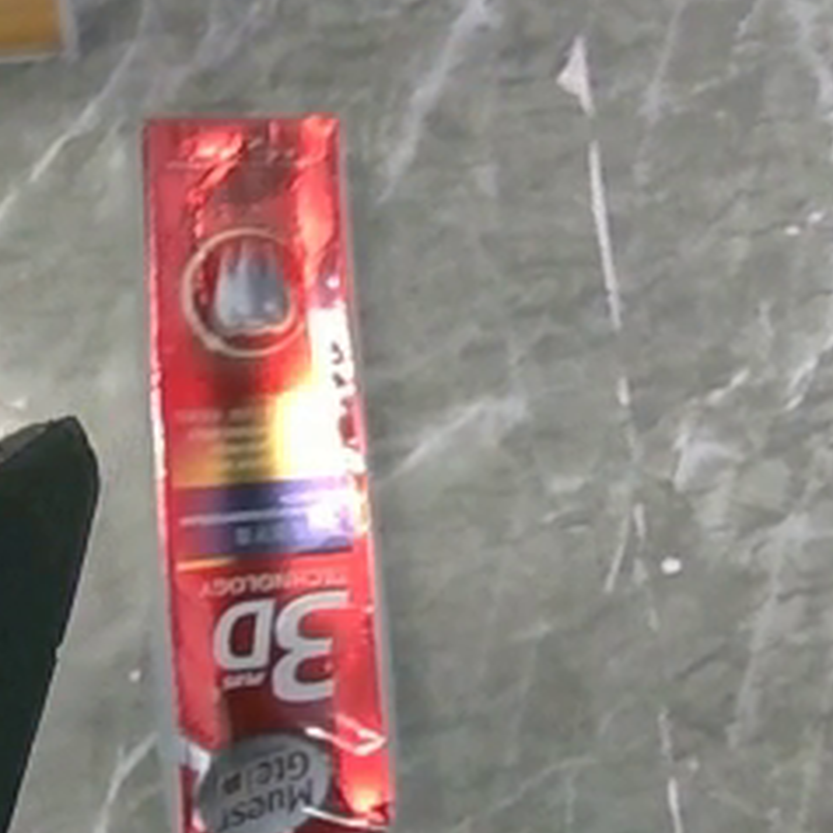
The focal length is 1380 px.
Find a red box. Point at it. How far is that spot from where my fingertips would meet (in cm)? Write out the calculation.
Where the fingertips would meet: pixel (476, 466), depth: about 14.9 cm
Red box: pixel (281, 750), depth: about 35.4 cm
Ahead = object depth - fingertip depth = 35.4 - 14.9 = 20.5 cm
Right of the fingertips: about -5.9 cm
Down from the fingertips: about 9.8 cm
Total distance = sqrt(ahead^2 + right^2 + down^2) = sqrt(20.5^2 + (-5.9)^2 + 9.8^2) = 23.5 cm
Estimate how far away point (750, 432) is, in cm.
45.1
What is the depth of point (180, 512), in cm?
35.5
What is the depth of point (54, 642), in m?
0.143
